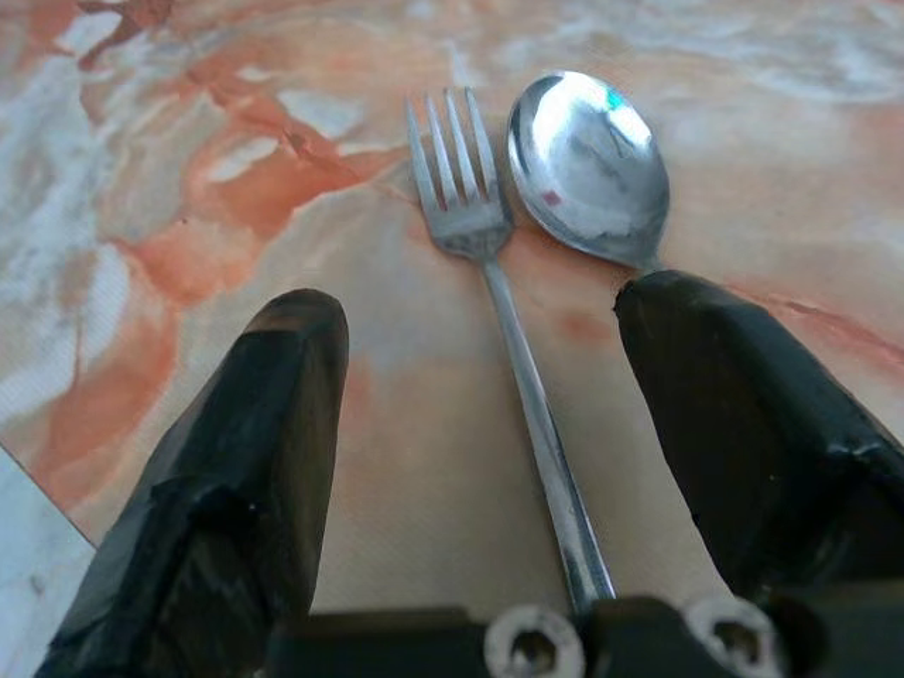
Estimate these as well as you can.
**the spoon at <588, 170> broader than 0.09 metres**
No

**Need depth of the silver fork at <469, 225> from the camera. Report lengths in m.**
0.152 metres

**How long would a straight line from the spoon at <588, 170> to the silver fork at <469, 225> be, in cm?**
3.3 centimetres

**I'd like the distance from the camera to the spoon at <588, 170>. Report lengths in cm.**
13.8 centimetres

